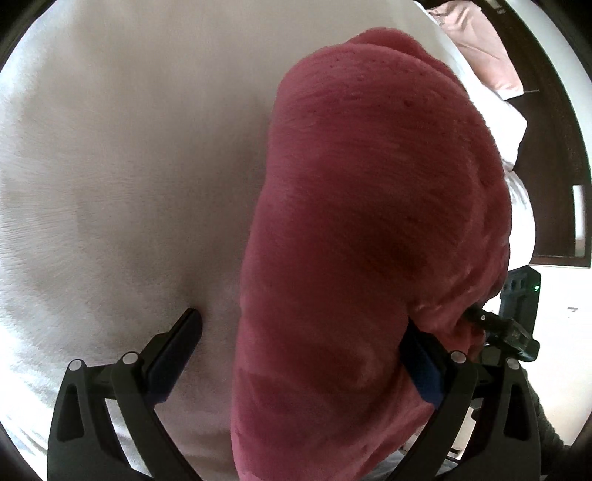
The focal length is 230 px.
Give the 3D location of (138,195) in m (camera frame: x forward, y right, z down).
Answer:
(0.093, -0.078, -0.024)

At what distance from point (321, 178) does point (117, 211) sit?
97 millimetres

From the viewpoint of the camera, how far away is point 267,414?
79mm

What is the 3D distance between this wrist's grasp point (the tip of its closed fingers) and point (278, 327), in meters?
0.050

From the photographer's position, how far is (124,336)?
90 millimetres

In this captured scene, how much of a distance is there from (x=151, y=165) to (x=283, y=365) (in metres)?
0.112

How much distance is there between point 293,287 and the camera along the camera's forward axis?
0.264ft

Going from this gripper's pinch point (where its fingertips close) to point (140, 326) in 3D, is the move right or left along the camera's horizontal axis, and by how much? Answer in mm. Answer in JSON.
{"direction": "left", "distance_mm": 81}

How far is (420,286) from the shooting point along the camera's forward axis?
79 mm

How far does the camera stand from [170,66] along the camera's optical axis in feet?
0.298

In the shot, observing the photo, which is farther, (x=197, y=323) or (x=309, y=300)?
(x=197, y=323)

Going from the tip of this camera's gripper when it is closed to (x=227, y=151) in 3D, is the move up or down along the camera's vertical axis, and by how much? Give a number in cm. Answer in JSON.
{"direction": "up", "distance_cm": 8.7}

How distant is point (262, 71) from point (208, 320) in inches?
6.47

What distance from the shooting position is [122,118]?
0.082m

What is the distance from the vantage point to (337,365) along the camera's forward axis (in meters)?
0.079

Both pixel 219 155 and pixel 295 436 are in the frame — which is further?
pixel 219 155

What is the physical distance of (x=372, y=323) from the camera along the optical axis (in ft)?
0.261

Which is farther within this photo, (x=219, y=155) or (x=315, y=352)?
(x=219, y=155)

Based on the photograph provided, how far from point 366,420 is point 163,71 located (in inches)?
8.52

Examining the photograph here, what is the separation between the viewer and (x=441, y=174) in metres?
0.067

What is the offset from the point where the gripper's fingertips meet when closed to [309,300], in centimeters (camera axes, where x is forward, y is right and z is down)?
(-5.1, 0.6, -1.5)

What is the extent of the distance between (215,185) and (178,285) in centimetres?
5.6

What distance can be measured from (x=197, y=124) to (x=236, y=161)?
0.105ft

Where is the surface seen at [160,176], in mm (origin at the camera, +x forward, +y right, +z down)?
(99, -68, -35)

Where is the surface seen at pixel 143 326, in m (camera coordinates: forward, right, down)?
(0.096, -0.080, 0.043)
